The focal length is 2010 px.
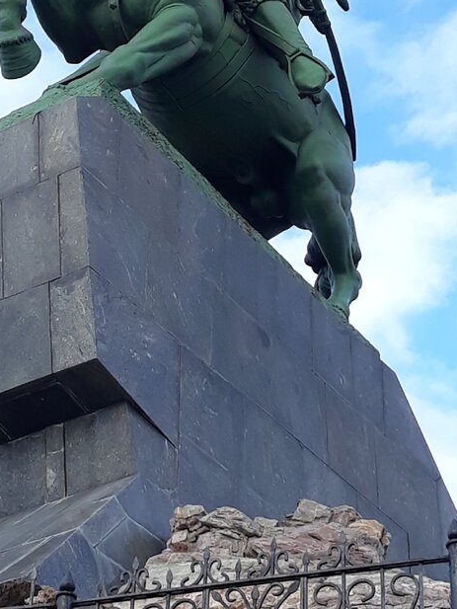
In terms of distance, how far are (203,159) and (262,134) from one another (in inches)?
17.7

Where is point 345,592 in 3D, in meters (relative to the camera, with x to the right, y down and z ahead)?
(0.45, 1.09, 7.63)

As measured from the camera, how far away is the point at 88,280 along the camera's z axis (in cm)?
1120

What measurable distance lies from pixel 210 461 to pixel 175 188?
191 cm

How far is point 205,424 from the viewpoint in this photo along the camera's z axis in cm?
1159

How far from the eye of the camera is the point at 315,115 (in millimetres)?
14294

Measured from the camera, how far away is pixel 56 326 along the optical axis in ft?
36.5

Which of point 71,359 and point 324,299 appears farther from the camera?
point 324,299

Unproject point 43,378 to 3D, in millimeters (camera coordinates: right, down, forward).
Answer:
(-1013, 406, 11000)

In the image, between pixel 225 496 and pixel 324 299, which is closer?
pixel 225 496

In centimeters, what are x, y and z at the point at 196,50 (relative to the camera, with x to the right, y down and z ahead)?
(-21, -166, 1312)

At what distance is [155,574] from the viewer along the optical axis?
9.81m

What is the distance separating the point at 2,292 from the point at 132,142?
4.40ft

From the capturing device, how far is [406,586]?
9.65 metres

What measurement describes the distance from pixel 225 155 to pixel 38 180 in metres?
2.61

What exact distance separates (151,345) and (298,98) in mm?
3263

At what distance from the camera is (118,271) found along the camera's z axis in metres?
11.5

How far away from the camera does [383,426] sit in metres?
13.8

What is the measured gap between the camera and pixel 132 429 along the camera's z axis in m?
10.9

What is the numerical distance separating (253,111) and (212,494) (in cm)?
347

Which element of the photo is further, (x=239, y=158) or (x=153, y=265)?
(x=239, y=158)
